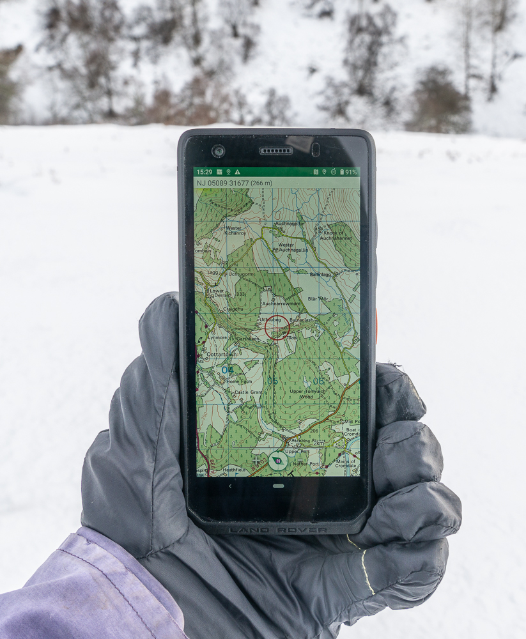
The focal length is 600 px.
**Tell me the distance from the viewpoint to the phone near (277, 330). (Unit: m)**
0.235

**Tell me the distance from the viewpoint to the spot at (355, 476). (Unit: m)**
0.235

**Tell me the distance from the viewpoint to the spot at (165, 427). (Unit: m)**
0.232

